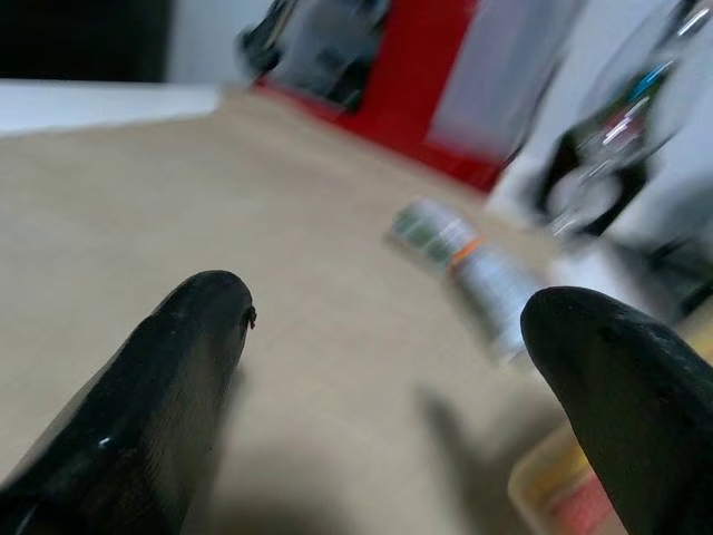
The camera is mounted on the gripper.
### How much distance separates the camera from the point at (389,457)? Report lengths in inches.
The range from the camera to the point at (389,457) is 5.1 inches.

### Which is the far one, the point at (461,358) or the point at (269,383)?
Between the point at (461,358) and the point at (269,383), the more distant from the lens is the point at (461,358).

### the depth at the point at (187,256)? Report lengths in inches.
Looking through the camera, the point at (187,256) is about 7.3 inches away.

